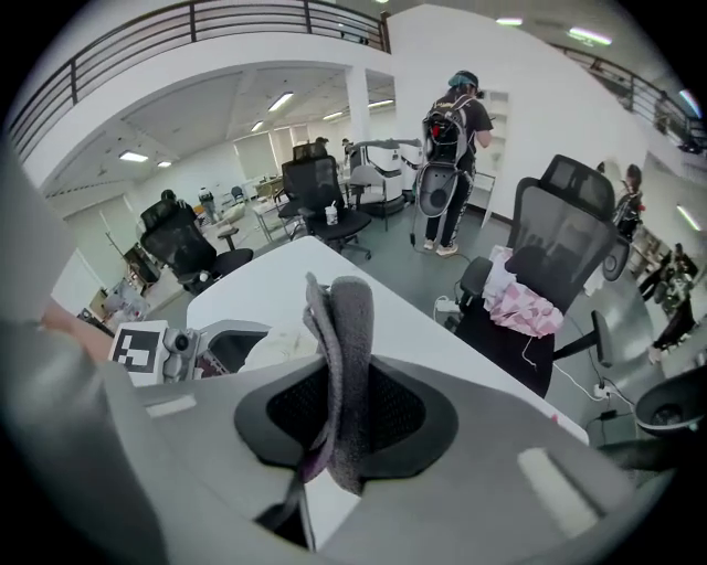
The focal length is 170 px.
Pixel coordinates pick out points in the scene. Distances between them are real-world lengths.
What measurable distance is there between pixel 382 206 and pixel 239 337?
7.675 ft

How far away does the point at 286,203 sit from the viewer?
2146 millimetres

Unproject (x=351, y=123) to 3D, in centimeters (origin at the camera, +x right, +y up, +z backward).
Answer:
(0.1, 255.0, -220.5)

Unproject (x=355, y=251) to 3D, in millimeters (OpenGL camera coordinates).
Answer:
(38, 280, -1867)

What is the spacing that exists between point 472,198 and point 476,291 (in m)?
2.77

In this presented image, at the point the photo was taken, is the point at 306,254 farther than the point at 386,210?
No

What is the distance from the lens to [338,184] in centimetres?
157.9

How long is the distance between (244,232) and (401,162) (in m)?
3.16

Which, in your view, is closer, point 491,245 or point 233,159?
point 491,245

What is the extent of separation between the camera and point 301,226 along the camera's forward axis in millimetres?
2633

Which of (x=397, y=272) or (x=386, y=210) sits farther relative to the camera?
(x=386, y=210)

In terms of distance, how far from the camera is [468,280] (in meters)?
0.51

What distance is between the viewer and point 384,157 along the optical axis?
6.231ft

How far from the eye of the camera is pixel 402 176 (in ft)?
7.96

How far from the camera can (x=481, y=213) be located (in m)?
2.29

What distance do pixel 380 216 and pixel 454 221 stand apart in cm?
119.2

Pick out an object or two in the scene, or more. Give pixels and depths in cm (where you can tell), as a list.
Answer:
- backpack [446, 145]: 94.3 cm
- folded grey cloth [345, 375]

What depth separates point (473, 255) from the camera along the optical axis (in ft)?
5.26
